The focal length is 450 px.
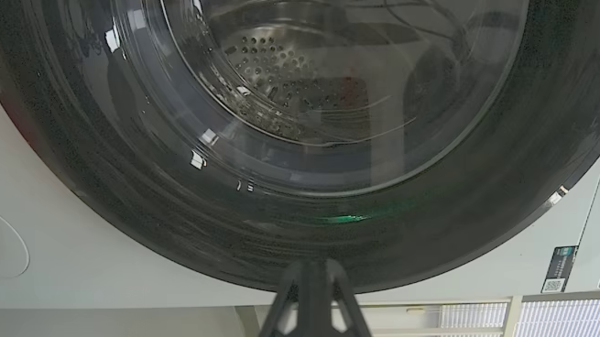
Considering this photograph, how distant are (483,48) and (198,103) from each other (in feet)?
0.81

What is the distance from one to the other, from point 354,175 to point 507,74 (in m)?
0.16

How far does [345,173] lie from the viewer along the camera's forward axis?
1.413 feet

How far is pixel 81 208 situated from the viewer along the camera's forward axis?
440 mm

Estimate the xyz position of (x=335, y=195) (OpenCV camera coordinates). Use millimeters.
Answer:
(36, 27, 434)

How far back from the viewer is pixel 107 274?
0.46 m

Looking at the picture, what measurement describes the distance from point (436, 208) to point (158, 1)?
0.29m

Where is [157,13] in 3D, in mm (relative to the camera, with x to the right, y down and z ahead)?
(-114, -124, 380)

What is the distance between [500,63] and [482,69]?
15mm

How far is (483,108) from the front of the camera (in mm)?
375

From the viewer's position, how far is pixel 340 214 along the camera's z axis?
435 mm

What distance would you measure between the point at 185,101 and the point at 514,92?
279mm

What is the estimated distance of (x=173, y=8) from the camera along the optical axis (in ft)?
1.26

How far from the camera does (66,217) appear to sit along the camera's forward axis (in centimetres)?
44.7

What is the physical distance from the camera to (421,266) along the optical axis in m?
0.41

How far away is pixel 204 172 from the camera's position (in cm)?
43.1

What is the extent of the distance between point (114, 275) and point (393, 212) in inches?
11.60

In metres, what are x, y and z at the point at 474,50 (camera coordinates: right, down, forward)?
(0.142, -0.095, 0.365)
